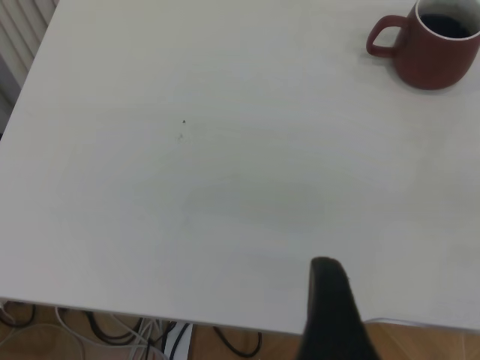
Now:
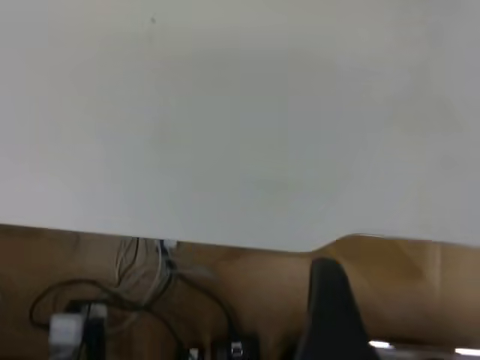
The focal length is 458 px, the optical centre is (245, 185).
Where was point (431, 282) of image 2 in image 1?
out of view
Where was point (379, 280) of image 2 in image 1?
out of view
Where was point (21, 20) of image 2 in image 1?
[69, 120]
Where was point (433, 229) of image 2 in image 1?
[455, 314]
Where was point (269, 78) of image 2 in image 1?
[287, 169]
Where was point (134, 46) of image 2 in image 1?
[166, 142]
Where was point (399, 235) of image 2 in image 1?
[420, 320]
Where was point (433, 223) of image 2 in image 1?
[454, 307]
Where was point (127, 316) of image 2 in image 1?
out of view
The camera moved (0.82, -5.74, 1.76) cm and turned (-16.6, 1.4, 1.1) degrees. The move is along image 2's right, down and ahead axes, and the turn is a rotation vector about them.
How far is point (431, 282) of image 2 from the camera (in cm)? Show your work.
In image 1: out of view, so can't triangulate
Depth ≈ 135.8 cm
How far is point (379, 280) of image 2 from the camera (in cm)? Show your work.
In image 1: out of view, so can't triangulate
Depth ≈ 136.2 cm
